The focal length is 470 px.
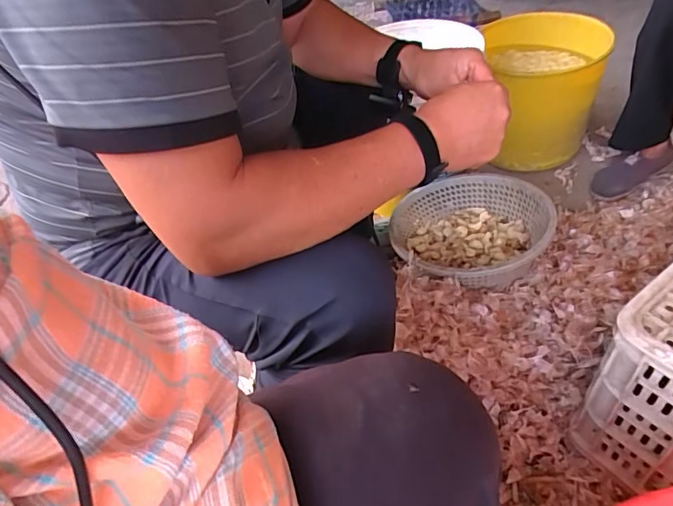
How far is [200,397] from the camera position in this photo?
234 mm

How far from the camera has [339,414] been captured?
0.30 m

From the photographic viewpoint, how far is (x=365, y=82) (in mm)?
679

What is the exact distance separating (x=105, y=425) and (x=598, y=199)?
1.14m

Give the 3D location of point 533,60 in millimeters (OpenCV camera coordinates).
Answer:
(484, -473, 1149)

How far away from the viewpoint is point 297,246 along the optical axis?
0.41 m

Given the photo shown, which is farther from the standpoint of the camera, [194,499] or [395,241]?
[395,241]

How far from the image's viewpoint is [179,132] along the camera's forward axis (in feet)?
1.12

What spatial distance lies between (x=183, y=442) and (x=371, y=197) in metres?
0.27

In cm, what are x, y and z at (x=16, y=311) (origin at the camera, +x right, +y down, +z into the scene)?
(-12.0, 2.2, 17.6)

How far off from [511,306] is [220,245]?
618 millimetres

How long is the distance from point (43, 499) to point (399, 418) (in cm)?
18.8

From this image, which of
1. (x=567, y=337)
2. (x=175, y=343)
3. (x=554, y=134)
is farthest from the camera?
(x=554, y=134)

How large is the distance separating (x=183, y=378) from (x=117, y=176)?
197 mm

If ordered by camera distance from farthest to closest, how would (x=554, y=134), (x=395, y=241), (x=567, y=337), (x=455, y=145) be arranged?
1. (x=554, y=134)
2. (x=395, y=241)
3. (x=567, y=337)
4. (x=455, y=145)

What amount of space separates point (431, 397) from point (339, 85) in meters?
0.54

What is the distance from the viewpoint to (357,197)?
1.363 feet

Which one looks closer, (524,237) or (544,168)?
(524,237)

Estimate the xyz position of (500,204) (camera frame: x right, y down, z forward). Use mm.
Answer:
(357, -105, 1017)

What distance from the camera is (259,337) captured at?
1.402 feet

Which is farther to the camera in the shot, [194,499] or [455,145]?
[455,145]

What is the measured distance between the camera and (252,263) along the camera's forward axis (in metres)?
0.41

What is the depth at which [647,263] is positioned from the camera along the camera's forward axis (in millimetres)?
766
